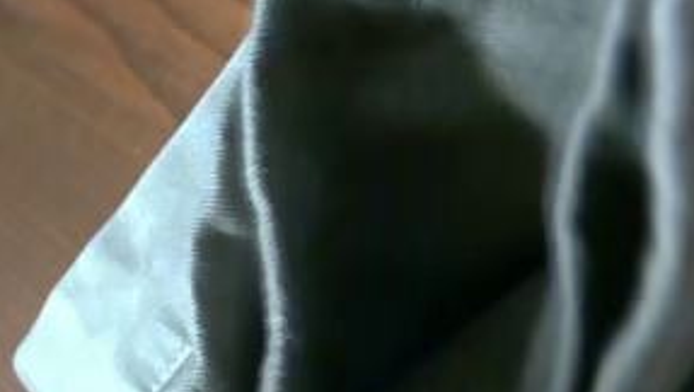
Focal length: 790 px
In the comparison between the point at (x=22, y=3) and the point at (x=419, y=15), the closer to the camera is the point at (x=419, y=15).
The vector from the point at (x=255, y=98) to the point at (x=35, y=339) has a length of 4in.
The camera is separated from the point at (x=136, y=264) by 8in.
